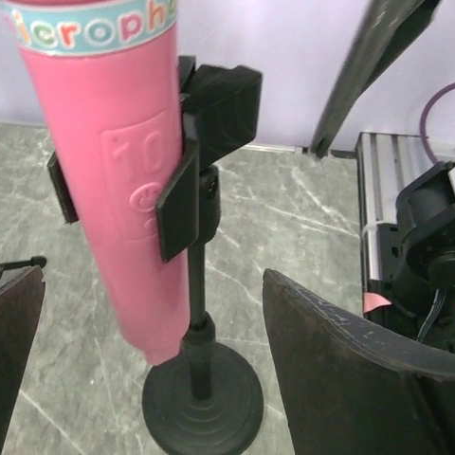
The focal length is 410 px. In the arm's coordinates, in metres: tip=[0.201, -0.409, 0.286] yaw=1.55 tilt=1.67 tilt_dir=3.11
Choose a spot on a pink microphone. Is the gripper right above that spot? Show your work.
Pink microphone: at (97, 46)
Spot straight below the gripper: (157, 308)
Gap right in the image ~ 0.001 m
Gap up in the image ~ -0.013 m (measured in the arm's xy plane; from this camera angle, the point appears above the landing spot)
Image right, in the arm's axes = (cos(yaw), sin(yaw)) = (cos(1.55), sin(1.55)) = (0.021, 1.000)
Image up, in the arm's axes = (-sin(yaw), cos(yaw)) = (-1.000, 0.021)
Move = gap right * image right + gap up * image up = 0.001 * (0.021, 1.000) + (-0.013) * (-1.000, 0.021) = (0.013, 0.001) m
Goal = tip + move = (0.201, -0.409) + (0.013, 0.001) = (0.214, -0.408) m
Distance to move = sqrt(0.013**2 + 0.001**2) = 0.013 m
Lined up (within 0.02 m)? 0.013 < 0.02, so yes
